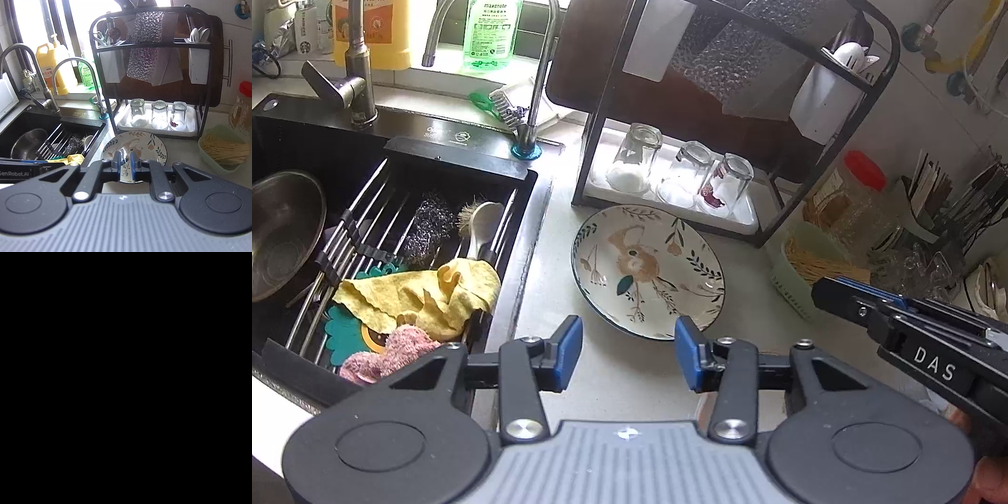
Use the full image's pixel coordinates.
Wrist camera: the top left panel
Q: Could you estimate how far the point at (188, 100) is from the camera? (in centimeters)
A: 43.9 centimeters.
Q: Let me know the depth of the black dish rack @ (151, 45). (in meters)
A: 0.290 meters.
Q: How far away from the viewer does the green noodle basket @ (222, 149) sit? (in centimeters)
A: 31.0 centimeters.
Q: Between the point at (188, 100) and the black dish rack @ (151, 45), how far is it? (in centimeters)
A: 23.4 centimeters.
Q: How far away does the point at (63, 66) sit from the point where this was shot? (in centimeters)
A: 63.8 centimeters.
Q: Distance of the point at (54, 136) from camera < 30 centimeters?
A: No.
